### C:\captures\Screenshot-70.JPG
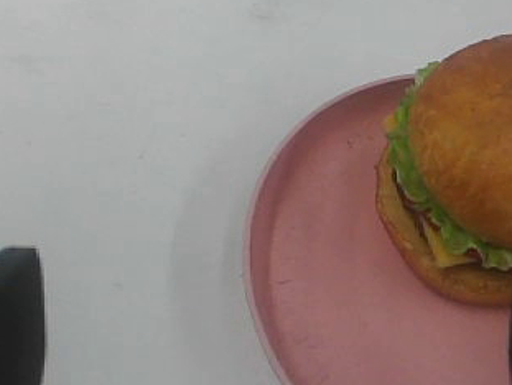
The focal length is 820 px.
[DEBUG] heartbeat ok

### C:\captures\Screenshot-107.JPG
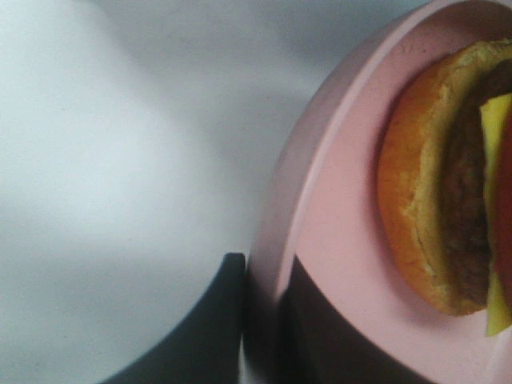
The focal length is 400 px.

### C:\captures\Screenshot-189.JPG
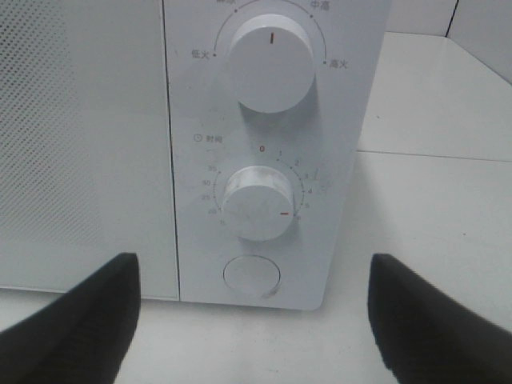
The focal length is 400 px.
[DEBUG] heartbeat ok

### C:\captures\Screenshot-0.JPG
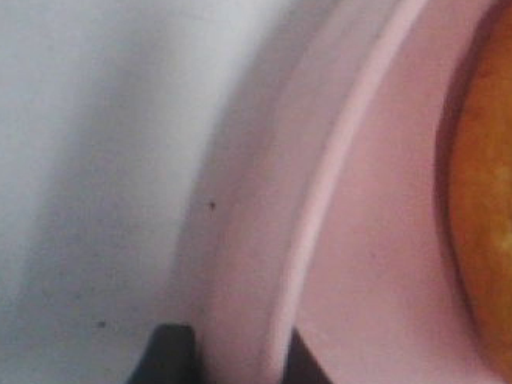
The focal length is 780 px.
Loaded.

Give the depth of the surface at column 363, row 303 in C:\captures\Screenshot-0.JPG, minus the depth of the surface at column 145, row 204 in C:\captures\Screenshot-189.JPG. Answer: -0.078 m.
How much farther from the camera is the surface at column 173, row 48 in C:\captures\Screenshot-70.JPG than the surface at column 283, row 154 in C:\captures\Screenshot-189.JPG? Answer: 0.275 m.
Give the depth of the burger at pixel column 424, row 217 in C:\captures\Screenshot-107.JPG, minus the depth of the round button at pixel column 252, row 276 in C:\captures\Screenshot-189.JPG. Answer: -0.117 m.
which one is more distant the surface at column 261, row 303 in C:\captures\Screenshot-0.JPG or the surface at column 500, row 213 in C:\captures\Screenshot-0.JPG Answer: The surface at column 500, row 213 in C:\captures\Screenshot-0.JPG.
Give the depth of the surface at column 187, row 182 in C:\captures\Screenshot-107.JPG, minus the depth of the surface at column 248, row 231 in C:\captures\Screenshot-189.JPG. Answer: 0.033 m.
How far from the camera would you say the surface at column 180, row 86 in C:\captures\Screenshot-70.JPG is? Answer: 0.460 m.
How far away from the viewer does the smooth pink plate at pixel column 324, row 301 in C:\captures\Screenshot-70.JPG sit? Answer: 0.382 m.
